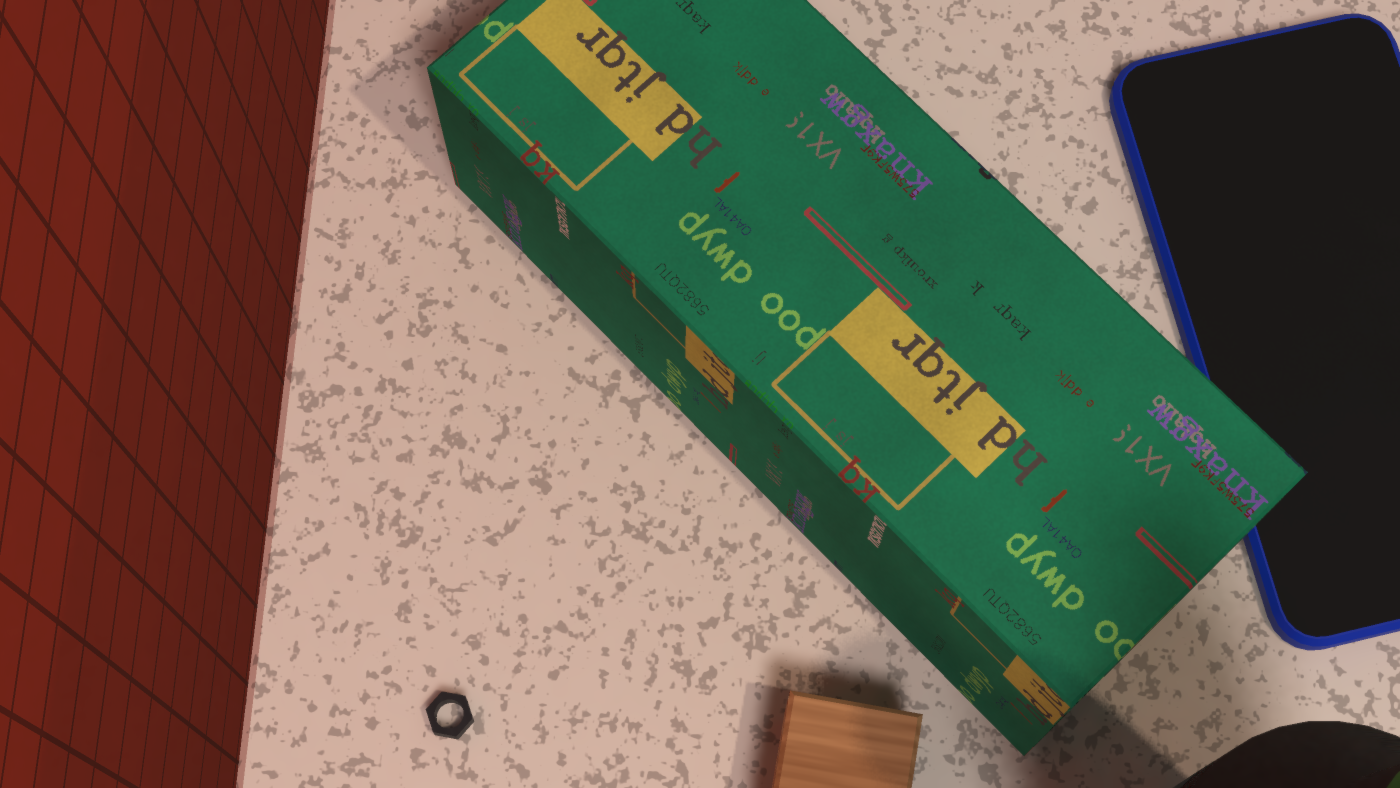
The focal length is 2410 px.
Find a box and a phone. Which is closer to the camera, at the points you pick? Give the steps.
Box: pixel (863, 329), depth ≈ 51.2 cm
Phone: pixel (1290, 287), depth ≈ 58.3 cm
Depths: 51.2 < 58.3
Closer: box
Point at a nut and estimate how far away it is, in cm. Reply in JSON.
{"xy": [442, 701], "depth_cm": 55.6}
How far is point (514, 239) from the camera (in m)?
0.588
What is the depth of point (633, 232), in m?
0.518
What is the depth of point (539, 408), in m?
0.581
